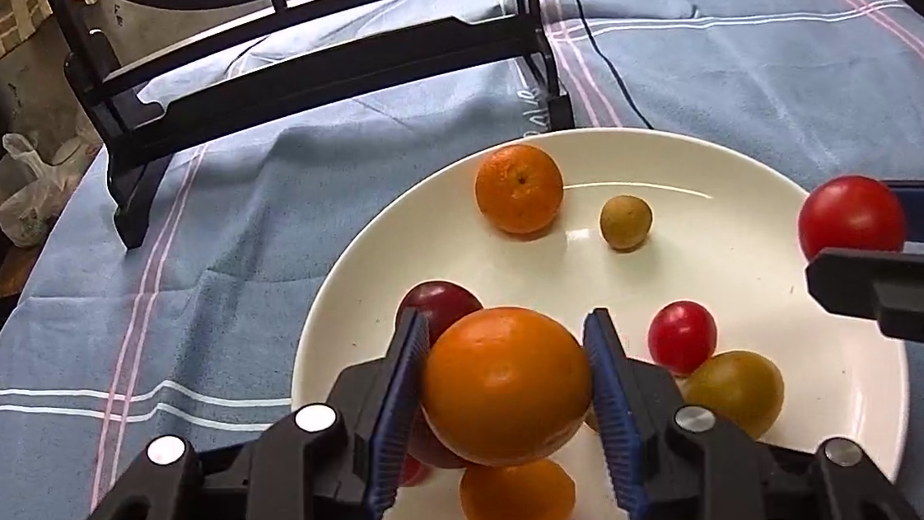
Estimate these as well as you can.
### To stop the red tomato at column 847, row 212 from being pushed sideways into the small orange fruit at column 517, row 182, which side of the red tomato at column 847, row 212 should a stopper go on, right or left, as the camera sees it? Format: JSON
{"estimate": "left"}

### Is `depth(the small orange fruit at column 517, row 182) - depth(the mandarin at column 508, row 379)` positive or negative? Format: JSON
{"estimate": "positive"}

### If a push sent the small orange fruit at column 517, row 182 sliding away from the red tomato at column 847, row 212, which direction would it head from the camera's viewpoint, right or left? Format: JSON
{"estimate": "left"}

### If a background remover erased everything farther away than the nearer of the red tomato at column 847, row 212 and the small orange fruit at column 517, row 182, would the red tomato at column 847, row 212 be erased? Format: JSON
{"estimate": "no"}

